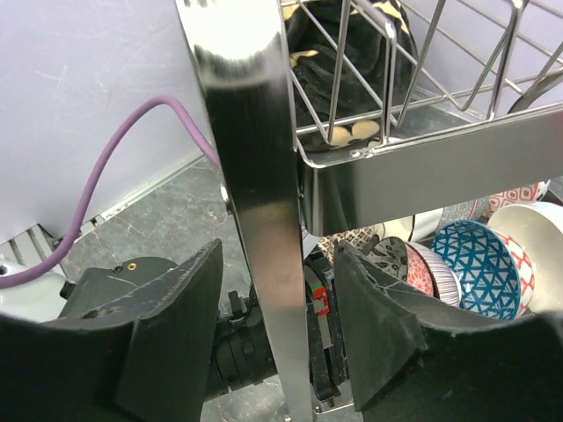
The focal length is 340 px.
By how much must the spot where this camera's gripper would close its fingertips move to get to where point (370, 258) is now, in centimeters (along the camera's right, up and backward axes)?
(9.9, -3.4, -22.6)

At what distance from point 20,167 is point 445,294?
61.1 centimetres

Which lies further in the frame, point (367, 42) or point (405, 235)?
point (367, 42)

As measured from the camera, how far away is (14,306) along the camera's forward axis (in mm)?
191

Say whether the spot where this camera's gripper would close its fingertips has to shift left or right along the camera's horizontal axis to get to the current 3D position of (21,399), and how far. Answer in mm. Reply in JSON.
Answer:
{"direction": "left", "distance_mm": 21}

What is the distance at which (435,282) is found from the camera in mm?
308

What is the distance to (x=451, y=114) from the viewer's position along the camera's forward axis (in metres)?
0.66

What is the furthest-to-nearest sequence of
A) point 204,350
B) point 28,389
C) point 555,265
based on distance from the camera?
point 555,265, point 204,350, point 28,389

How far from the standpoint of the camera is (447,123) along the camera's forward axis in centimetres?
64.4

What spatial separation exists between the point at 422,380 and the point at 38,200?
67.6cm

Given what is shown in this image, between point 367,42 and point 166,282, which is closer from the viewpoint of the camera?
point 166,282

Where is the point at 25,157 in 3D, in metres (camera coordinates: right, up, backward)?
(-0.394, 0.084, -0.523)

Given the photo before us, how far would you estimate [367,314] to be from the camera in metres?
0.07

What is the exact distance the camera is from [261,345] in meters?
0.21

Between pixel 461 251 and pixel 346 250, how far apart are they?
30.2cm

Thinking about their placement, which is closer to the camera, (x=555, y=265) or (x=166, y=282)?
(x=166, y=282)

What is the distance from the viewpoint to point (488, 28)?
0.55m

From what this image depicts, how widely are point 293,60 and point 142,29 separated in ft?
0.80

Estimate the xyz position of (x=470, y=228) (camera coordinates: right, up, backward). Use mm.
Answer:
(197, -17, -356)

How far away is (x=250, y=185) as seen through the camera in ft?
0.32

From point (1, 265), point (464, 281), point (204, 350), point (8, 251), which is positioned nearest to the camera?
point (204, 350)

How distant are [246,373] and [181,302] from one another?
0.495 ft

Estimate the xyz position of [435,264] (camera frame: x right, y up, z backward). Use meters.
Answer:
(0.145, -0.049, -0.320)

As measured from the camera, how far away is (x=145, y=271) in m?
0.17

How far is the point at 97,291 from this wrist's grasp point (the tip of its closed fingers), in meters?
0.09

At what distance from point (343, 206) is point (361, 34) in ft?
1.67

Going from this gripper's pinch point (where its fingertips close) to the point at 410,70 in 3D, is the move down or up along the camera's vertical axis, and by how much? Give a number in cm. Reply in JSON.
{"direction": "up", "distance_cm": 23.9}
